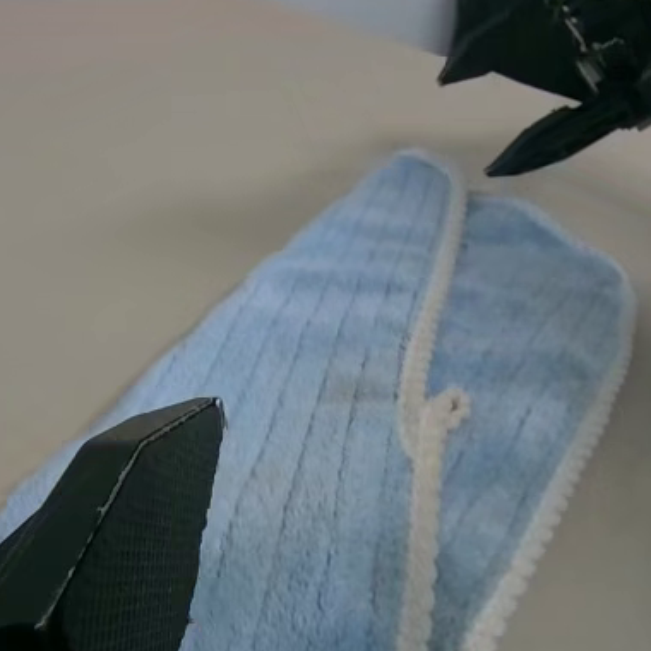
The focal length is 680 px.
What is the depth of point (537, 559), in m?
0.19
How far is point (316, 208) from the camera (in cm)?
34.4
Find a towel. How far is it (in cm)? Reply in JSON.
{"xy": [415, 367], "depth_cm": 23.7}
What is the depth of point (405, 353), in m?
0.24
